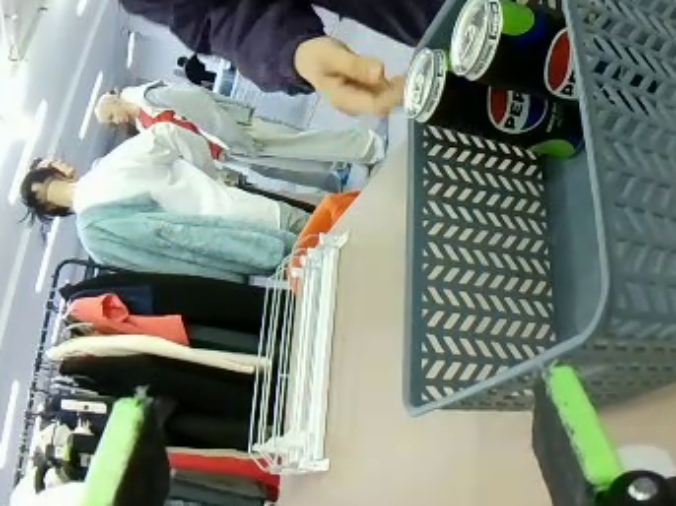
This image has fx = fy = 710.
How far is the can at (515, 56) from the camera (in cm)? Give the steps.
True size ≈ 6.2 cm
Edges: (510, 87), (525, 6)
Size in the image = √((525 - 510)² + (87 - 6)²) = 82 px
Depth = focal length · true size / size in the image = 710 · 6.2 / 82 = 53.7 cm
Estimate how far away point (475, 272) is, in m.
0.521
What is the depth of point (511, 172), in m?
0.571
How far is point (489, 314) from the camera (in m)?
0.507
